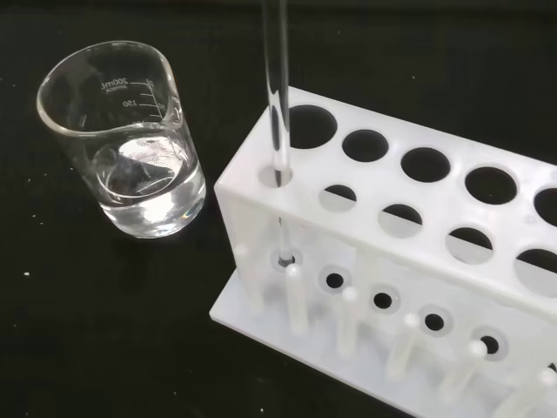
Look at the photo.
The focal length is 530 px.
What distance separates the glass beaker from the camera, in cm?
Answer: 31.4 cm
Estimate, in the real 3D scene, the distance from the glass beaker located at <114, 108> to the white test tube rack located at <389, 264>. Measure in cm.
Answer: 18.3 cm
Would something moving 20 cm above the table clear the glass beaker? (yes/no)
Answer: yes
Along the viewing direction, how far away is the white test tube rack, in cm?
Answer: 29.9 cm
